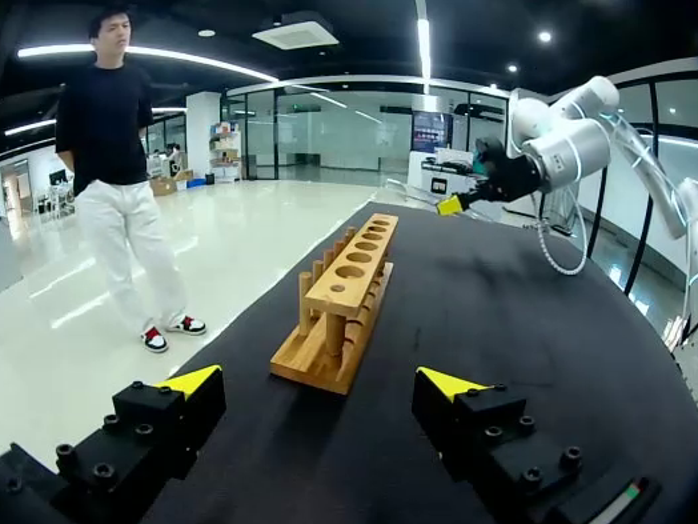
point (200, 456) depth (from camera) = 13.9 centimeters
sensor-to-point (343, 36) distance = 321.5 centimeters
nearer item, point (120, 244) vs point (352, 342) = point (352, 342)
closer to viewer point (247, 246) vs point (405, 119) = point (247, 246)
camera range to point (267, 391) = 20.8 centimeters
